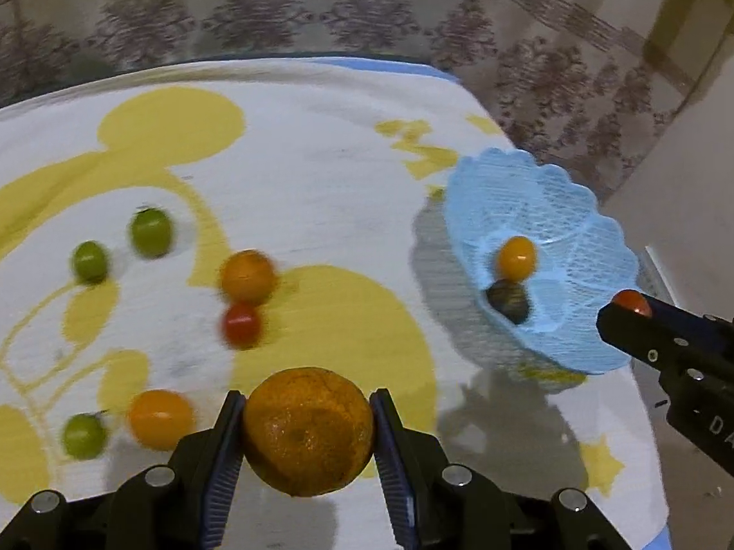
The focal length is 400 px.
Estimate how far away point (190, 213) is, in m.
0.31
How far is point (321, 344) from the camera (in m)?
0.27
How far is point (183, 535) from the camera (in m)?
0.06
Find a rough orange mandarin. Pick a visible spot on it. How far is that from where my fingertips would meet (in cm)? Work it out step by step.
Where the fingertips would meet: at (308, 402), depth ≈ 13.1 cm
Rough orange mandarin: at (308, 433), depth ≈ 9.7 cm
Forward = object depth − fingertip depth = 9.7 − 13.1 = -3.4 cm
Right of the fingertips ≈ 0.0 cm
Down from the fingertips ≈ -0.1 cm
Straight-line distance = √(forward² + right² + down²) = √((-3.4)² + 0.0² + (-0.1)²) = 3.4 cm
